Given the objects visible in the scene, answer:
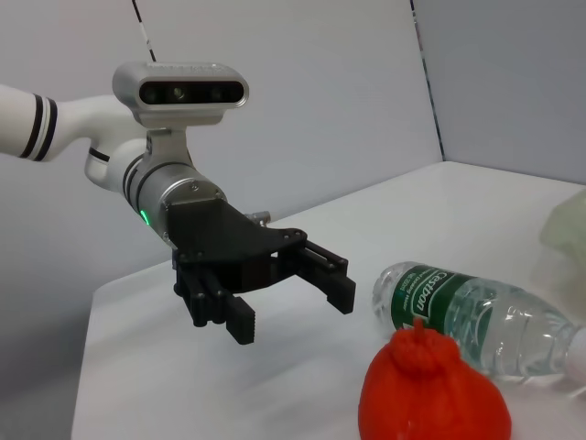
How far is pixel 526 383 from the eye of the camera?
369 millimetres

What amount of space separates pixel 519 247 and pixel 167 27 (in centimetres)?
54.7

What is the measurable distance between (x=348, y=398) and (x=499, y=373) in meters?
0.107

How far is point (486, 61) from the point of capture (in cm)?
75.4

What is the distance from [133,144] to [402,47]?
1.831 ft

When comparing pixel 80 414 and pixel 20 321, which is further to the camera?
pixel 20 321

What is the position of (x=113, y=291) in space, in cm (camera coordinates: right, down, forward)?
(-26.3, 9.9, 79.1)

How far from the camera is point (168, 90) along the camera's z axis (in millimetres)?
354

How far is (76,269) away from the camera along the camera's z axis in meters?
0.824

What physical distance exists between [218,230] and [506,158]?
1.849 feet

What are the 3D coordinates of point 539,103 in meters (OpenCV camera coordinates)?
(0.295, -0.145, 0.687)

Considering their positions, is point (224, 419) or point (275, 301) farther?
point (275, 301)

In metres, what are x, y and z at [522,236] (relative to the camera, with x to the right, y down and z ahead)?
(0.232, 0.017, 0.581)

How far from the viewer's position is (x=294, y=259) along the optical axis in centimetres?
35.2

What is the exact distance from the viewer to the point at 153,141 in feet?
1.359

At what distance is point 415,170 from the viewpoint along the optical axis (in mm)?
942

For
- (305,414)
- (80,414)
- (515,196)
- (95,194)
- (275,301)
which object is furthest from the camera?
(95,194)

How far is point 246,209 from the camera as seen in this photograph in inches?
34.60

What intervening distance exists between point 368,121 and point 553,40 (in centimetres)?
32.3

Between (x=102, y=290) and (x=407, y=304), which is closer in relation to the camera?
(x=407, y=304)

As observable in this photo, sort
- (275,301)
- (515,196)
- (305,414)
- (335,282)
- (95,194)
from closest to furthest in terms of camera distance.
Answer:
(335,282), (305,414), (275,301), (515,196), (95,194)

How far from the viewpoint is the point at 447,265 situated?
0.569 meters

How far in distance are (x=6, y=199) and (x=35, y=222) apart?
48 millimetres
